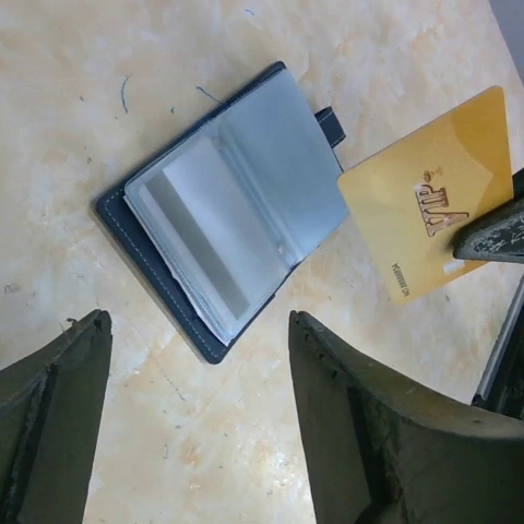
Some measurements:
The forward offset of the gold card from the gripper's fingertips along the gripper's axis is 4.1 cm.
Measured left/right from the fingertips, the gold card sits 8.0 cm to the right.
